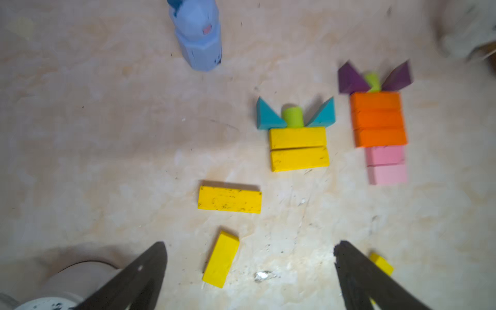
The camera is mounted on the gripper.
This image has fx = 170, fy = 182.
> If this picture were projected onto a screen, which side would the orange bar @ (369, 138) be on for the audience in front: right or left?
right
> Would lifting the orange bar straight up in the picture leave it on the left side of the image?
no
